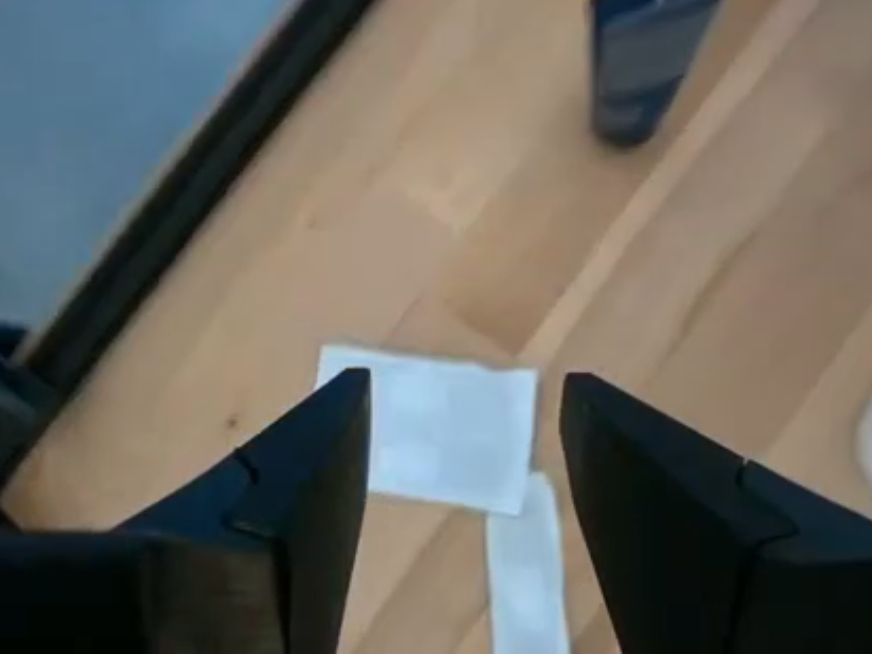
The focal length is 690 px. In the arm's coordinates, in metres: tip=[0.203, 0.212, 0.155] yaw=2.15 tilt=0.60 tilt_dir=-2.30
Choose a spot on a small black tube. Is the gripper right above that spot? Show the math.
Small black tube: pixel (657, 47)
Going straight down, the gripper lands at: (504, 424)
Offset right in the picture ~ 0.054 m
Offset up in the picture ~ 0.114 m
Picture right, in the arm's axes = (cos(yaw), sin(yaw)) = (cos(2.15), sin(2.15)) = (-0.547, 0.837)
Picture up, in the arm's axes = (-sin(yaw), cos(yaw)) = (-0.837, -0.547)
Move = offset right * picture right + offset up * picture up = 0.054 * (-0.547, 0.837) + 0.114 * (-0.837, -0.547) = (-0.125, -0.017) m
Target = tip + move = (0.203, 0.212) + (-0.125, -0.017) = (0.078, 0.195) m
Distance to move = sqrt((-0.125)**2 + (-0.017)**2) = 0.126 m
Lined up (within 0.02 m)? 0.126 >= 0.02, so no
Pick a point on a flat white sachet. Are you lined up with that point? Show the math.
Flat white sachet: pixel (447, 430)
Going straight down, the gripper lands at: (504, 424)
Offset right in the picture ~ -0.023 m
Offset up in the picture ~ -0.003 m
Picture right, in the arm's axes = (cos(yaw), sin(yaw)) = (cos(2.15), sin(2.15)) = (-0.547, 0.837)
Picture up, in the arm's axes = (-sin(yaw), cos(yaw)) = (-0.837, -0.547)
Move = offset right * picture right + offset up * picture up = -0.023 * (-0.547, 0.837) + (-0.003) * (-0.837, -0.547) = (0.015, -0.018) m
Target = tip + move = (0.203, 0.212) + (0.015, -0.018) = (0.218, 0.194) m
Distance to move = sqrt(0.015**2 + (-0.018)**2) = 0.023 m
Lined up (within 0.02 m)? 0.023 >= 0.02, so no
